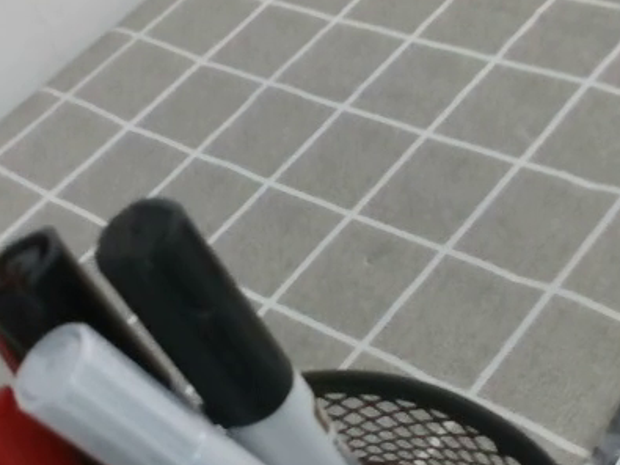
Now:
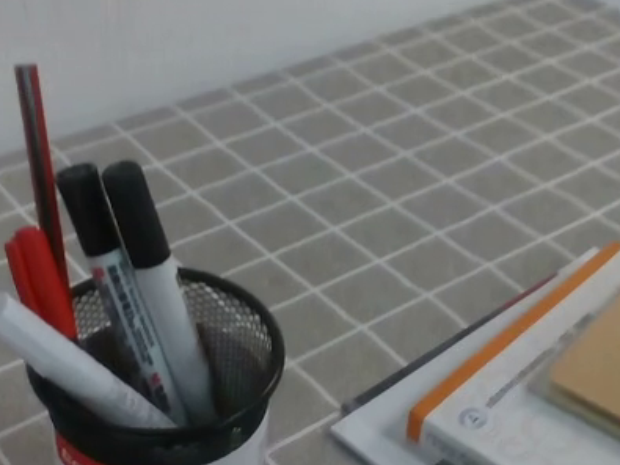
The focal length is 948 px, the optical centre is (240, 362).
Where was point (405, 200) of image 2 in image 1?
[509, 48]
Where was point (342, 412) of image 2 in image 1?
[600, 464]
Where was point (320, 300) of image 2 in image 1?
[463, 264]
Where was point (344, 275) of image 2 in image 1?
[478, 206]
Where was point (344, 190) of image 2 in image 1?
[413, 66]
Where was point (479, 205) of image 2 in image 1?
out of view
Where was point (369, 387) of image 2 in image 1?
[616, 395]
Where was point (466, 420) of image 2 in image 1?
out of view
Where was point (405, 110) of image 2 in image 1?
out of view
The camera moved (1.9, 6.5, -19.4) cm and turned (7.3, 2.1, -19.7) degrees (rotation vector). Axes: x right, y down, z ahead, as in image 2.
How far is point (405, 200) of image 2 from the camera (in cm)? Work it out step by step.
In image 1: (509, 48)
Lens distortion: small
Without the rotation = (509, 48) rotated by (-7.3, -2.1, 19.7) degrees = (532, 275)
Parallax in x = 532 - 405 = 127 px
Pixels from centre = 532 - 240 = 292 px
Depth = (focal length * move right - pixels from centre * move ahead) / parallax = (948 * 1.9 - 292 * (-19.4)) / 127 = (1801.2 - (-5664.8)) / 127 = 7466 / 127 = 58.8 cm
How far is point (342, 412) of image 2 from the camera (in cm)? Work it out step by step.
In image 1: (600, 464)
Lens distortion: small
Without the rotation = (600, 464) rotated by (-7.3, -2.1, 19.7) degrees = (495, 697)
Parallax in y = 697 - 412 = 285 px
Pixels from centre = 697 - 362 = 335 px
Depth = (focal length * move down - pixels from centre * move ahead) / parallax = (948 * 6.5 - 335 * (-19.4)) / 285 = (6162 - (-6499)) / 285 = 12661 / 285 = 44.4 cm
